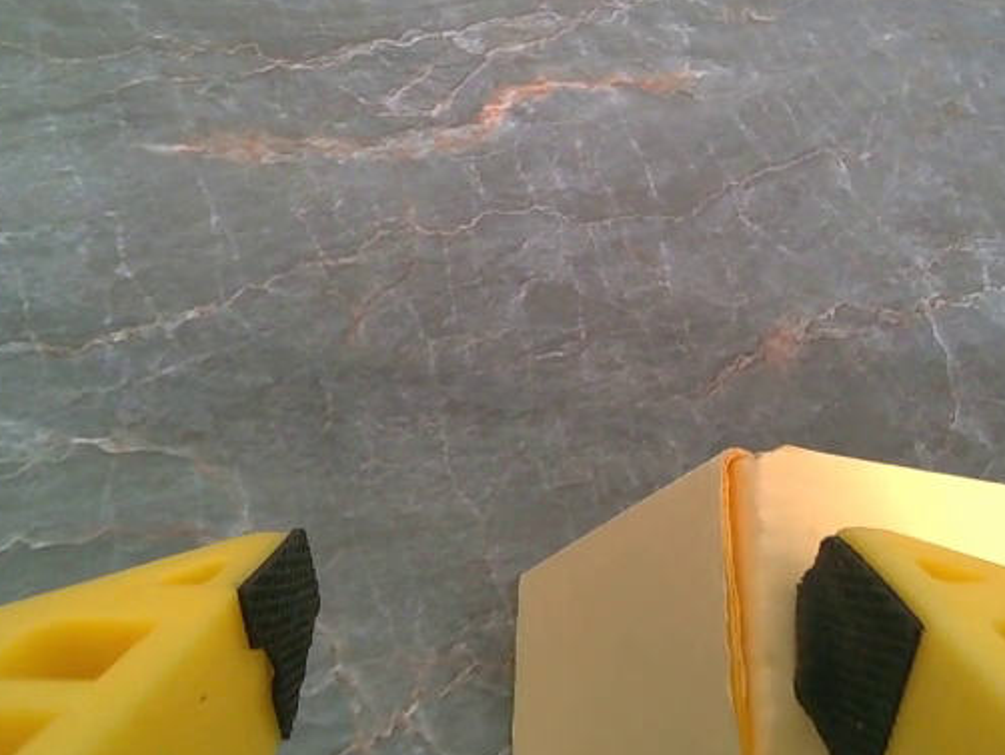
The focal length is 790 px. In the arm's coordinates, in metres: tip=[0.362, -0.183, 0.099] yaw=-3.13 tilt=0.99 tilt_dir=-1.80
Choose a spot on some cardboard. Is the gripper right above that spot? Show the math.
Cardboard: at (653, 621)
Where the gripper would land: (426, 633)
Offset right in the image: about 0.021 m
Offset up in the image: about -0.003 m
Image right, in the arm's axes = (cos(yaw), sin(yaw)) = (cos(-3.13), sin(-3.13)) = (-1.000, -0.012)
Image up, in the arm's axes = (-sin(yaw), cos(yaw)) = (0.012, -1.000)
Move = offset right * image right + offset up * image up = 0.021 * (-1.000, -0.012) + (-0.003) * (0.012, -1.000) = (-0.021, 0.003) m
Goal = tip + move = (0.362, -0.183) + (-0.021, 0.003) = (0.341, -0.180) m
Length of the move = sqrt((-0.021)^2 + 0.003^2) = 0.021 m
Lined up (within 0.02 m)? 0.021 >= 0.02, so no
